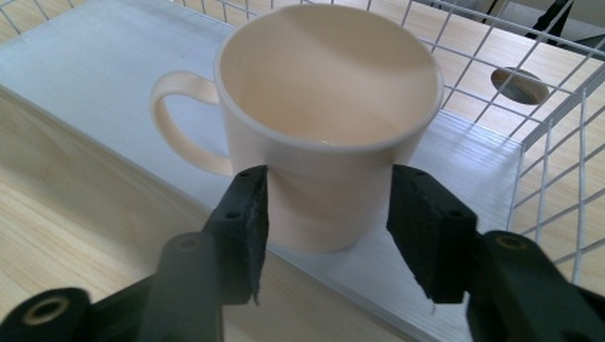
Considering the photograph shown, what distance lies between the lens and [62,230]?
0.600 ft

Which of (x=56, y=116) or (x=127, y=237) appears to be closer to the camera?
(x=127, y=237)

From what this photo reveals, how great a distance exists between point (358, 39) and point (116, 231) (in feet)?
0.577

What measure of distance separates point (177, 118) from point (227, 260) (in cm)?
16.7

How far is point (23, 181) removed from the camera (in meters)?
0.199

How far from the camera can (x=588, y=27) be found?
1311 millimetres

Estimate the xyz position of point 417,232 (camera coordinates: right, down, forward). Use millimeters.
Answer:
(31, 17, 82)

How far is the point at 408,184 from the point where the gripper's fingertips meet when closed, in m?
0.034

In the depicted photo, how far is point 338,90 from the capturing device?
0.178 meters

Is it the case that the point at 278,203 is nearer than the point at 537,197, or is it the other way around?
the point at 278,203

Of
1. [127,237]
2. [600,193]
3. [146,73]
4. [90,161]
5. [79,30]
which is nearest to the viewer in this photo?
[600,193]

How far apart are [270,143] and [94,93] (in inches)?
8.03

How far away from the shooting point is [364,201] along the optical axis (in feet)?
0.363

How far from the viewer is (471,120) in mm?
243

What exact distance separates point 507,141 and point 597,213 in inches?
2.88

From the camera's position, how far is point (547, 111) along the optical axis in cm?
25.5

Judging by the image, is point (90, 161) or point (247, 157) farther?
point (90, 161)

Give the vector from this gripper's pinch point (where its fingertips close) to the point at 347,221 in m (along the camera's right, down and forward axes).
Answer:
(0.010, 0.014, 0.014)

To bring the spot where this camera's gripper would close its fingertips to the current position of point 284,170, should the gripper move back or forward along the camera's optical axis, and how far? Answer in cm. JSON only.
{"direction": "back", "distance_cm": 1.9}

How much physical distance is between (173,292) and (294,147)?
0.149 feet

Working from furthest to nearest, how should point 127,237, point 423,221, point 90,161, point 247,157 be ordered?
point 90,161, point 127,237, point 247,157, point 423,221

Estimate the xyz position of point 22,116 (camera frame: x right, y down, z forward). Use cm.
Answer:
(-20.8, -4.1, 22.9)

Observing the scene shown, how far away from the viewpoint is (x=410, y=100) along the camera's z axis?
0.472ft

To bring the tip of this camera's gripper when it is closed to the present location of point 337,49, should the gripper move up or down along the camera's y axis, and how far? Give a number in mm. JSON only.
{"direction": "up", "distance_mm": 71}

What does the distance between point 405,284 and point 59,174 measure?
0.741ft

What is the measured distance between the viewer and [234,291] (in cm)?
7.6

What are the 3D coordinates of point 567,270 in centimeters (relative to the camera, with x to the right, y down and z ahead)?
(16.0, 6.0, 18.5)
